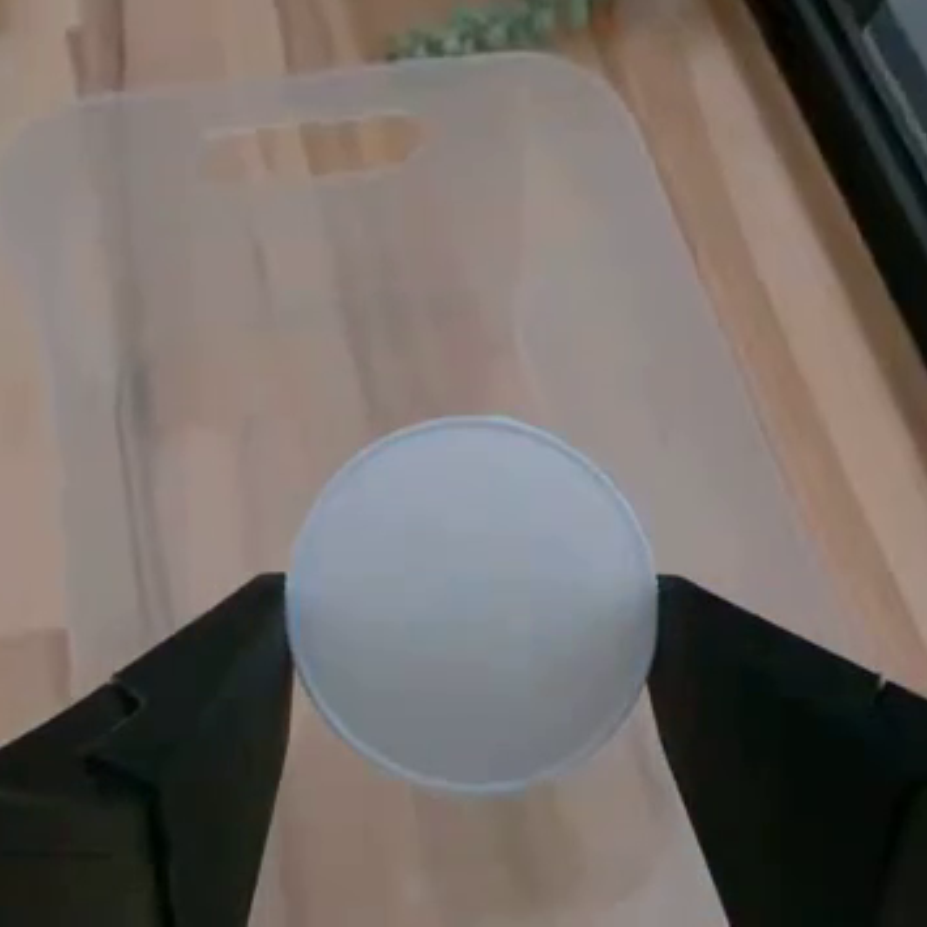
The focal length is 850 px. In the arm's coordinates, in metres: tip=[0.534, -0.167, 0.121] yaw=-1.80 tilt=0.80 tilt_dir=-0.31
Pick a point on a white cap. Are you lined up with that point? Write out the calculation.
White cap: pixel (471, 570)
Spot straight below the gripper: (479, 606)
Error right in the image ≈ -0.002 m
Error up in the image ≈ 0.001 m
Image right, in the arm's axes = (cos(yaw), sin(yaw)) = (cos(-1.80), sin(-1.80)) = (-0.227, -0.974)
Image up, in the arm's axes = (-sin(yaw), cos(yaw)) = (0.974, -0.227)
Move = error right × image right + error up × image up = -0.002 × (-0.227, -0.974) + 0.001 × (0.974, -0.227) = (0.001, 0.002) m
New position = tip + move = (0.534, -0.167) + (0.001, 0.002) = (0.535, -0.165) m
Length of the move = √(0.001² + 0.002²) = 0.002 m
Lined up (within 0.02 m)? 0.002 < 0.02, so yes
